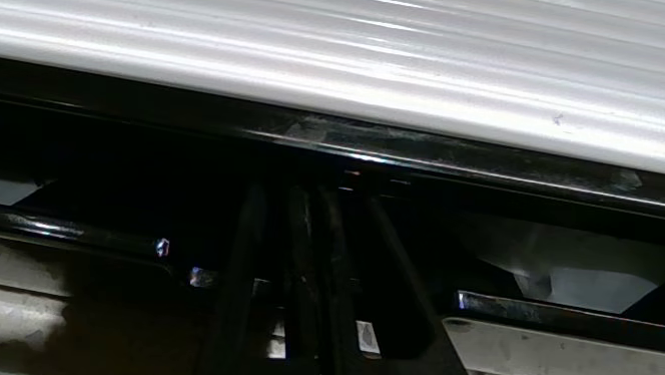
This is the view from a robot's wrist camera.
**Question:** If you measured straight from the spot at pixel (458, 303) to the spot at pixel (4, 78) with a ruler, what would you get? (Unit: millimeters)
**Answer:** 77 millimeters.

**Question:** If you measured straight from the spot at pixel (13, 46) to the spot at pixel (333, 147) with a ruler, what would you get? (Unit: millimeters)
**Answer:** 51 millimeters.

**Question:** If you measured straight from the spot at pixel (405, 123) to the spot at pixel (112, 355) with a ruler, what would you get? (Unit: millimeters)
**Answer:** 87 millimeters.

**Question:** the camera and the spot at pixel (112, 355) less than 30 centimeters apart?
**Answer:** Yes.

